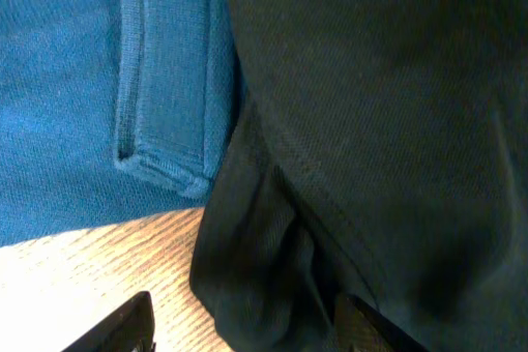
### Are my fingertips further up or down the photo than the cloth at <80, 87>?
The fingertips are further down in the photo.

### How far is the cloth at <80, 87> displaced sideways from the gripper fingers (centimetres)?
Probably 5.3 centimetres left.

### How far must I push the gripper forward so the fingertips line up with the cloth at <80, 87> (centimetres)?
Around 3.4 centimetres to go.

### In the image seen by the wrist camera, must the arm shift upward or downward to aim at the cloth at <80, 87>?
Up in the wrist-cam view.

